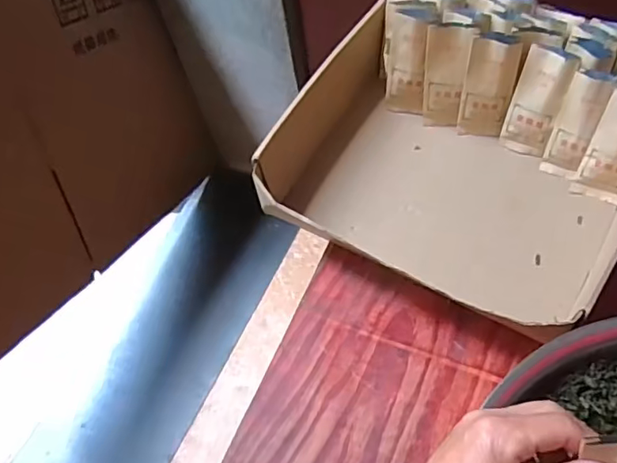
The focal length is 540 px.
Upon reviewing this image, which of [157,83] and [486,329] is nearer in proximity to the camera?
[486,329]

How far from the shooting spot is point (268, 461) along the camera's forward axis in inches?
17.51

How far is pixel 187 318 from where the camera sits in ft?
3.75

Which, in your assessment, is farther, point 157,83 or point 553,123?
point 157,83

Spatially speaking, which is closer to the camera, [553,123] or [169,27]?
[553,123]

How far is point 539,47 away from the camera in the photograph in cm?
52.1

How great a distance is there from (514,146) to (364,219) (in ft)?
0.61

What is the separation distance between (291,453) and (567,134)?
40.4 centimetres

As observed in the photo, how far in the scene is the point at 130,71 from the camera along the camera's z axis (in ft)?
3.21

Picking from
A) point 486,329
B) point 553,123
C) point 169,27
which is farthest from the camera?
point 169,27

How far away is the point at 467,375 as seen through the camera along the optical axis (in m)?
0.46

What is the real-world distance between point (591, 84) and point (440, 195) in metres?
0.17

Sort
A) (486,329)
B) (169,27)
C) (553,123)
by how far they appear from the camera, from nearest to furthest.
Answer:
(486,329) → (553,123) → (169,27)

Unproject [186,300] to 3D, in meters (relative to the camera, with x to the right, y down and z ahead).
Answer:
(-0.249, 0.149, 1.152)

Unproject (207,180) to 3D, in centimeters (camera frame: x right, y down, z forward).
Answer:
(-21.1, -10.5, 121.6)

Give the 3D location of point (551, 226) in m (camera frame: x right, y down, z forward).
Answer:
(0.248, -0.004, 0.529)

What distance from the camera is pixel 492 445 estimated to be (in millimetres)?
275

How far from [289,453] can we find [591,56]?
453 mm

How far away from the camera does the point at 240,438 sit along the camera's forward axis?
456 mm

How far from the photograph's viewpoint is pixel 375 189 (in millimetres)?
576

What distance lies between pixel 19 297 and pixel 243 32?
20.62 inches

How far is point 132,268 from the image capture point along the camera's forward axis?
1.13 metres

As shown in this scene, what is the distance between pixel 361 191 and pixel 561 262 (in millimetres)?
213
